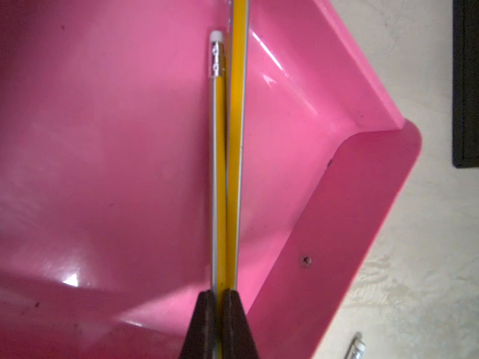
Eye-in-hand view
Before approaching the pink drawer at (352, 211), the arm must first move 7 cm right and 3 cm up.
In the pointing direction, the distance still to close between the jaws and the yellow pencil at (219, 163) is 2 cm.
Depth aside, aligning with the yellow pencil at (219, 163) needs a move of 0 cm left and 6 cm up.
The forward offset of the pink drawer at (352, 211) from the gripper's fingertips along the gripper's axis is 3 cm.
